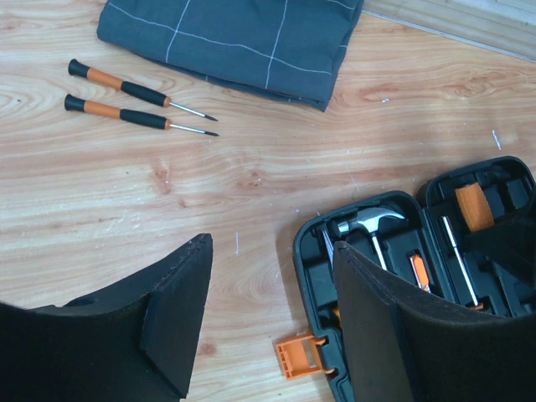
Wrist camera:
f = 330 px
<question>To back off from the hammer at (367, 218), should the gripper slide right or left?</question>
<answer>left</answer>
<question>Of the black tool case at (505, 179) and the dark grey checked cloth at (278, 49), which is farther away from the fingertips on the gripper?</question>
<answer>black tool case</answer>
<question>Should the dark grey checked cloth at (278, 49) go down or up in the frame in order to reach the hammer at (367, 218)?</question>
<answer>down</answer>
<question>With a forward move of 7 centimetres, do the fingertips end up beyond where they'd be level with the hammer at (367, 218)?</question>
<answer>No</answer>
